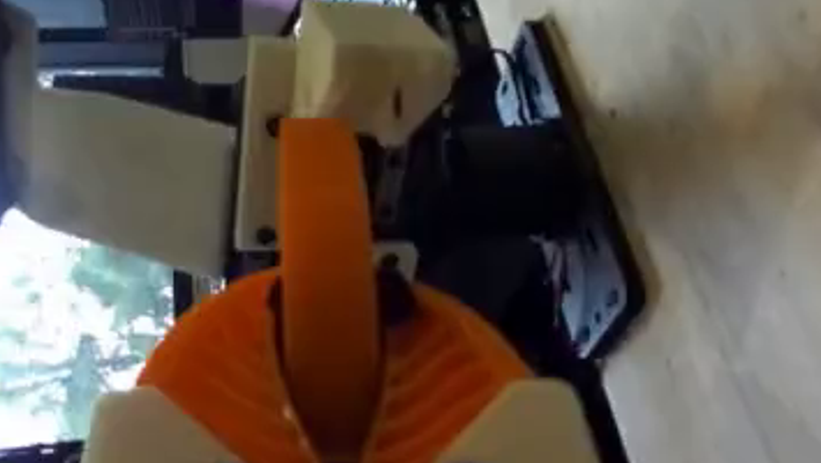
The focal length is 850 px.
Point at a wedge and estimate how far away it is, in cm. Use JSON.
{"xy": [371, 63], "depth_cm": 25.0}
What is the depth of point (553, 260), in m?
0.490
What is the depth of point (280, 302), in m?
0.182
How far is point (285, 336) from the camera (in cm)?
17.7
